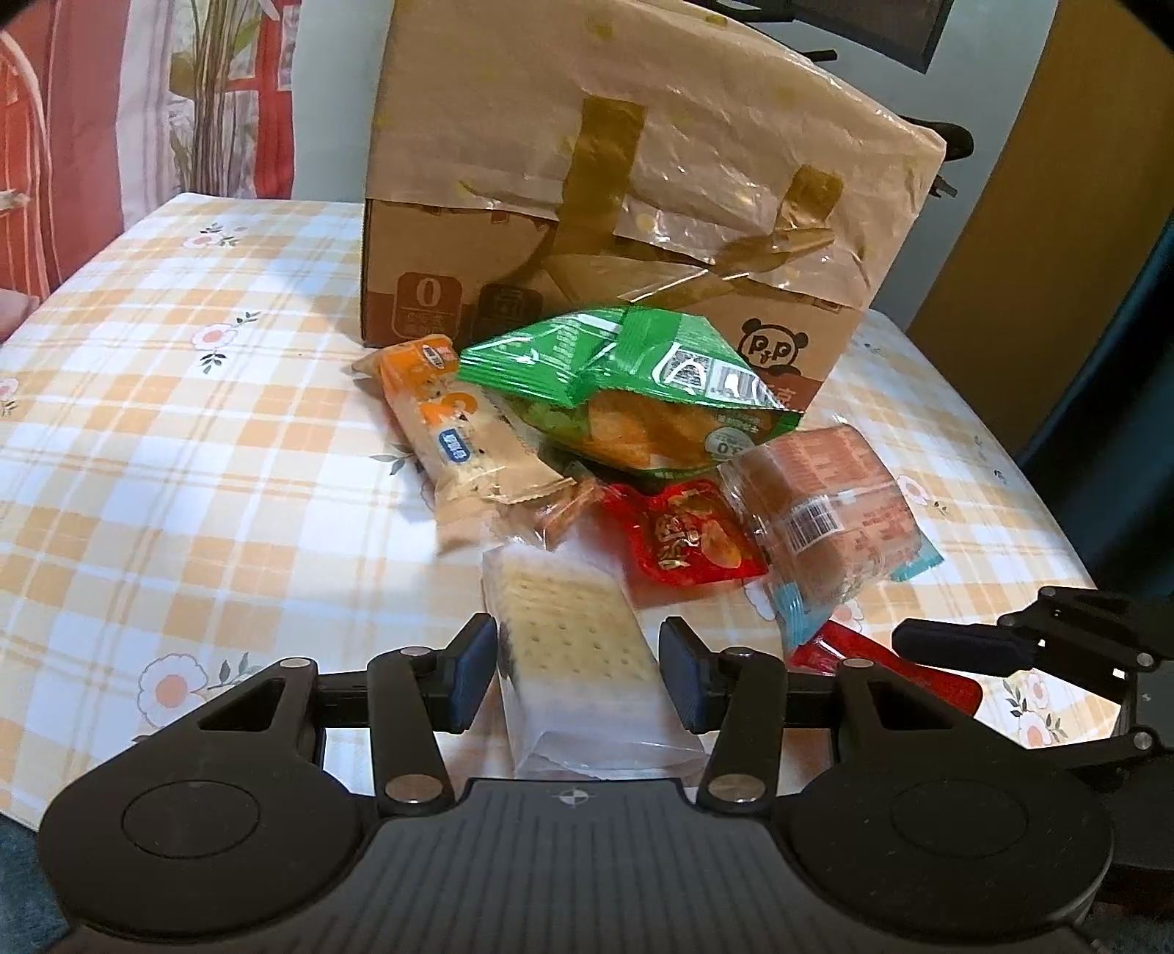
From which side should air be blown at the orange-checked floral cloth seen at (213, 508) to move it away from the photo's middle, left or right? right
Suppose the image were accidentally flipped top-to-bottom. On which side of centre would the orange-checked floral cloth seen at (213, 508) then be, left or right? left
